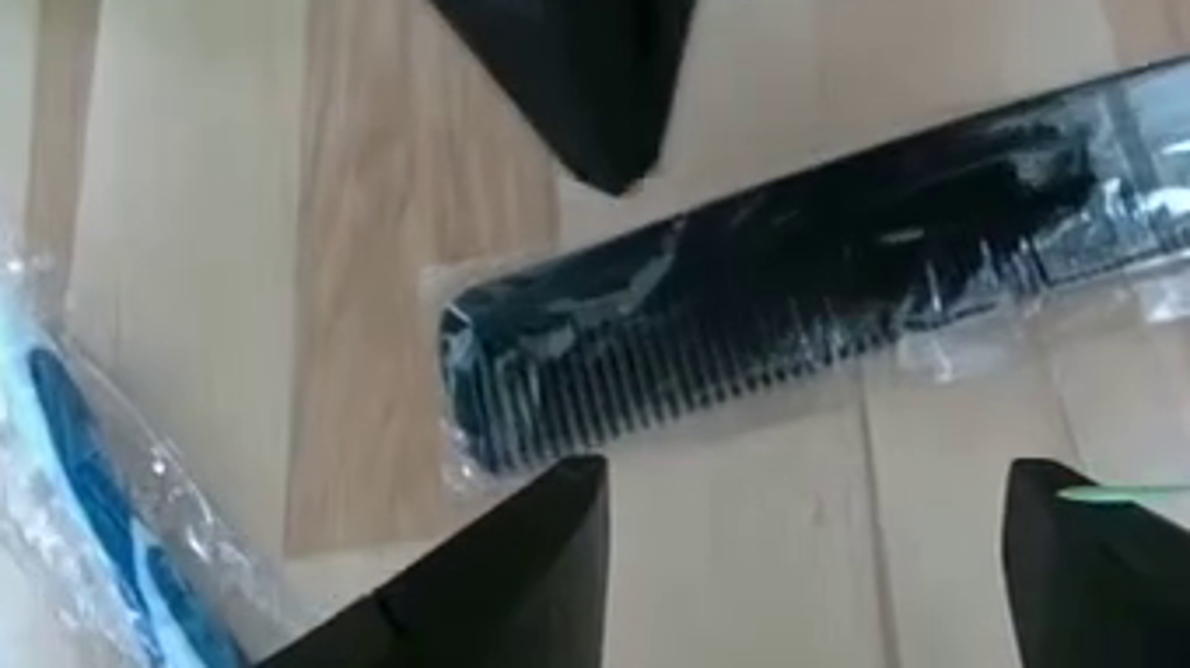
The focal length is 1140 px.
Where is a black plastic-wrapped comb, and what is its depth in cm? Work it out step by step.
Location: (1125, 176)
Edges: (840, 162), (893, 340)
Size in pixels = sqrt((893 - 840)^2 + (340 - 162)^2) = 186 px
Real size ≈ 2.9 cm
Depth = focal length * real size / size in pixels = 1140 * 2.9 / 186 = 17.8 cm
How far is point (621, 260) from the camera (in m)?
0.17
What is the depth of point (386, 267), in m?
0.18
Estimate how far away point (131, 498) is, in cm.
18.1
